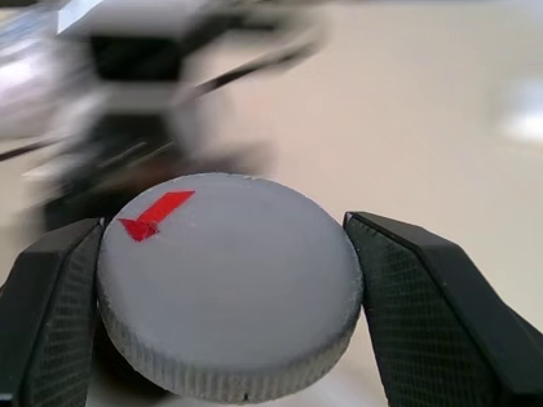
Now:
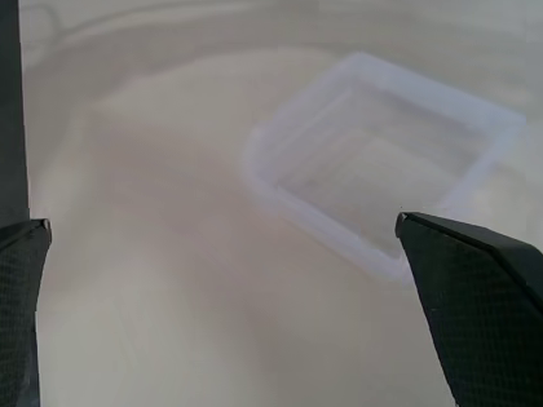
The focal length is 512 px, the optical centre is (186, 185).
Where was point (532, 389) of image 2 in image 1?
on the gripper
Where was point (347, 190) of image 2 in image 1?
out of view
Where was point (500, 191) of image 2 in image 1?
out of view
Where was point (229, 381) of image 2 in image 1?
out of view
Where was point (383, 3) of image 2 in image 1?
hidden
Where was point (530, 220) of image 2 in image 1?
out of view
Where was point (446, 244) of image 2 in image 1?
on the gripper
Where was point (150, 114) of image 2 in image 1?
hidden
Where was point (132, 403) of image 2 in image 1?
out of view
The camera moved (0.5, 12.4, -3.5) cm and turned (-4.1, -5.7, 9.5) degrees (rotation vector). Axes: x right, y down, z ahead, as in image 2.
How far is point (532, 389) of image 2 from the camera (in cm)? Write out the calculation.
In image 1: it moves with the camera, so can't triangulate
Depth ≈ 6.5 cm
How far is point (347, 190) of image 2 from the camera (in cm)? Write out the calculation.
In image 1: out of view, so can't triangulate
Depth ≈ 28.6 cm
